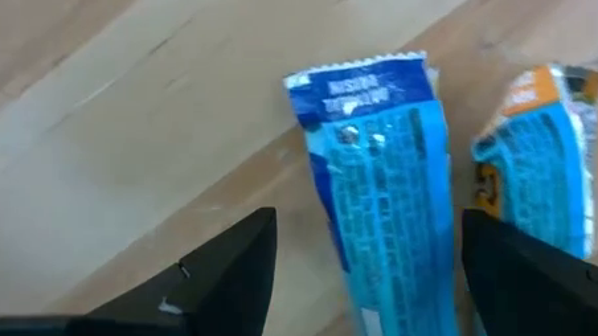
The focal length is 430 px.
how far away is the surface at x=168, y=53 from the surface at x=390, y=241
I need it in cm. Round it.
7 cm
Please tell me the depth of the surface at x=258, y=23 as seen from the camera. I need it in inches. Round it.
4 in
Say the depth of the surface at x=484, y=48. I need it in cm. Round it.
10 cm
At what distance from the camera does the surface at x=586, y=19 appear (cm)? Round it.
10 cm
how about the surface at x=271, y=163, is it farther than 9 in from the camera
no
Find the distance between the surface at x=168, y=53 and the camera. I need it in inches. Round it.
4 in
